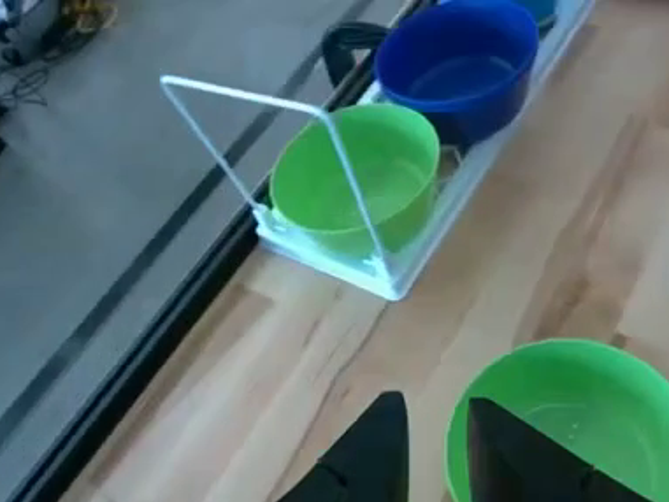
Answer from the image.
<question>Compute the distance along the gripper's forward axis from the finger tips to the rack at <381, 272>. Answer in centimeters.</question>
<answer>Approx. 27.2 centimeters</answer>
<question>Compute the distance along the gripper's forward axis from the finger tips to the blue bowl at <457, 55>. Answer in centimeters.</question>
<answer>Approx. 41.0 centimeters</answer>
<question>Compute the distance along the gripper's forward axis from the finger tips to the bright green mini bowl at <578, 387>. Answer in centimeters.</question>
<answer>Approx. 18.4 centimeters</answer>
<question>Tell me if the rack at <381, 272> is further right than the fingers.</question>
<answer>No</answer>
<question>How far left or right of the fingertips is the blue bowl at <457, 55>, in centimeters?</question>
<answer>Right 4.3 centimeters</answer>
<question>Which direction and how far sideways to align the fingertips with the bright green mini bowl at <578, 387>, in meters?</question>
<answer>Right 0.093 meters</answer>
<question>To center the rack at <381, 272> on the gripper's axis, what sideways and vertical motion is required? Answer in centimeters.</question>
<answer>Left 1.6 centimeters and down 4.4 centimeters</answer>
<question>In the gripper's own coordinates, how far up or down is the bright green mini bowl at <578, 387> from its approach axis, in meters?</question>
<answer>Down 0.085 meters</answer>
